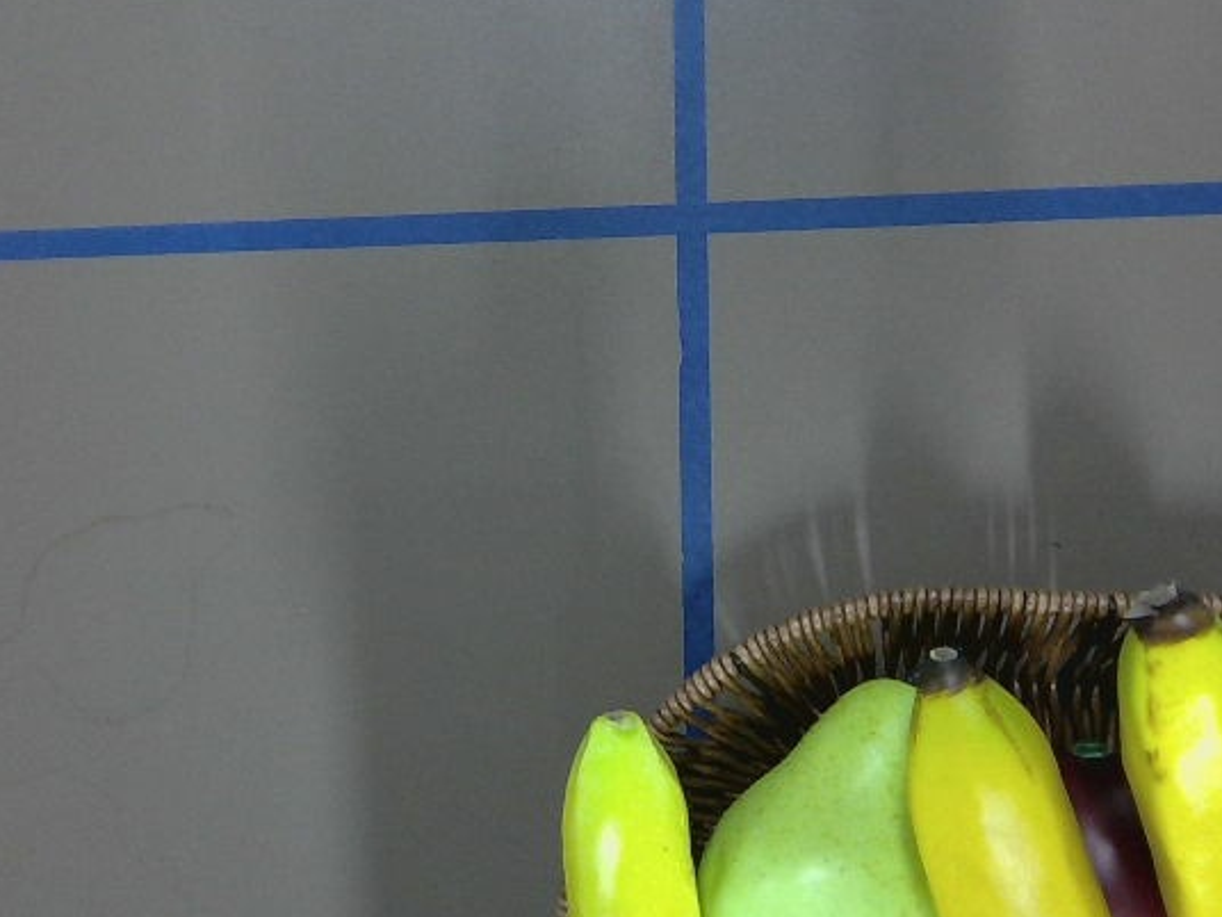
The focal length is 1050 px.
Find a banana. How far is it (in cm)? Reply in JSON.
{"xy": [999, 842], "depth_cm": 23.0}
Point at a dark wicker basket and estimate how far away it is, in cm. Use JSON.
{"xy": [746, 705], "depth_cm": 31.1}
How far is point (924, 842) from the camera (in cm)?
24.0
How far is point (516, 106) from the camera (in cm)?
34.3
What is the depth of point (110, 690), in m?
0.356
